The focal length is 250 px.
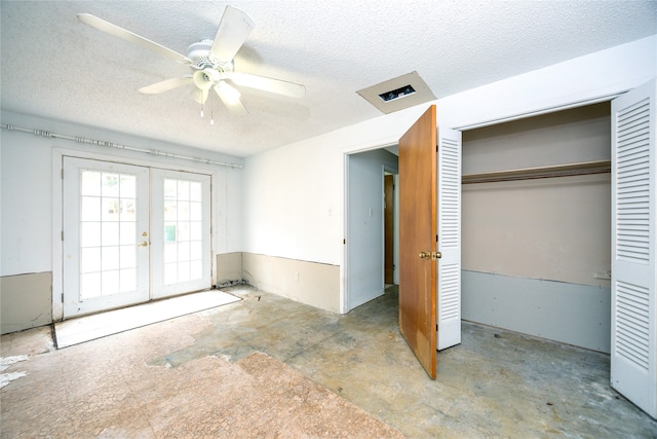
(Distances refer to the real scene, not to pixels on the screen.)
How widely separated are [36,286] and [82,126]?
1.99 meters

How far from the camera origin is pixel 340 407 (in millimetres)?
1664

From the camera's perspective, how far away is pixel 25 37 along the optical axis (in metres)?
1.63

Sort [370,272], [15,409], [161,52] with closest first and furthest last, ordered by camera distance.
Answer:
[161,52] < [15,409] < [370,272]

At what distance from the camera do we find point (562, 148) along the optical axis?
96.3 inches

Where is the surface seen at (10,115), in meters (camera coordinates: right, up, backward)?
(-3.48, 1.14, -2.78)

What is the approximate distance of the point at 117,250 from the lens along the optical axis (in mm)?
3508

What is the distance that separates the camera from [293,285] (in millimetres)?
3951

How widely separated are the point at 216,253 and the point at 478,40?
4.53 m

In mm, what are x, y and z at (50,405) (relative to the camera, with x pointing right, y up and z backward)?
(-1881, -1259, -1714)

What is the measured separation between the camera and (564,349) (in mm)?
2350

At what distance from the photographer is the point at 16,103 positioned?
256 centimetres

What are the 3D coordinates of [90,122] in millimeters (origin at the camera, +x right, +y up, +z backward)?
(-2926, 1188, -3115)

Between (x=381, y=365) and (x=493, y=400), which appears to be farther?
(x=381, y=365)

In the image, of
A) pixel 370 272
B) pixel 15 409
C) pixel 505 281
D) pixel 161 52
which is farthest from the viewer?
pixel 370 272

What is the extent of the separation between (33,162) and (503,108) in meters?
4.97

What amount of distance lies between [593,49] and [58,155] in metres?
5.31

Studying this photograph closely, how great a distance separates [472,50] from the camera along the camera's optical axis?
1786mm

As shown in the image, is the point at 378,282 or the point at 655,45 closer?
the point at 655,45

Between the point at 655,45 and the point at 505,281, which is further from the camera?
the point at 505,281

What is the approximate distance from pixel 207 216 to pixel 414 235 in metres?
3.60

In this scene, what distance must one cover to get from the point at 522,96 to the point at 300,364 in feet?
9.56

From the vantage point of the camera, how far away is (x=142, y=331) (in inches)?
111
